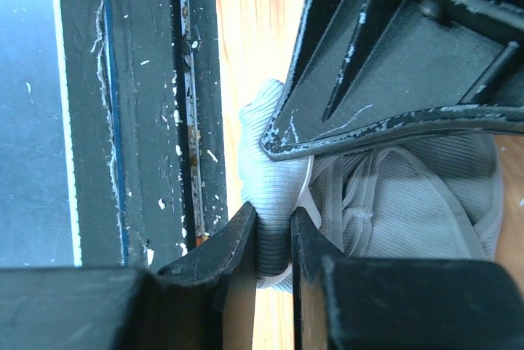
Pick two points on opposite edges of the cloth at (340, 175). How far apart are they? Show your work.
True size ≈ 11.5 cm
Edges: (241, 191), (497, 151)
Size in pixels = √((497 − 241)² + (191 − 151)²) = 259 px
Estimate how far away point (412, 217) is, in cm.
15.4
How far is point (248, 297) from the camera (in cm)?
10.9
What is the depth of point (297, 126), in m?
0.121
